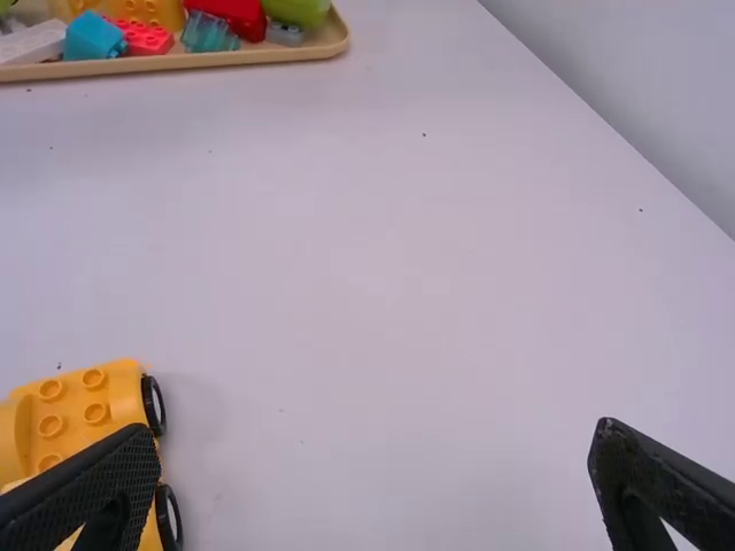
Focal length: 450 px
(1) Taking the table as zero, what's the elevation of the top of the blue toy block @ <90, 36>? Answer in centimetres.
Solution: Its top is 3.3 cm up.
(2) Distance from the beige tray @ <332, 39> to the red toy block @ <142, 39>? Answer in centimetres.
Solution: That's roughly 16.4 cm.
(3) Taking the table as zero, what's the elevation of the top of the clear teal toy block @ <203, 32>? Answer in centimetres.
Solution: Its top is 2.6 cm up.
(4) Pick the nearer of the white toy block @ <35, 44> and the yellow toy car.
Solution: Closer: the yellow toy car
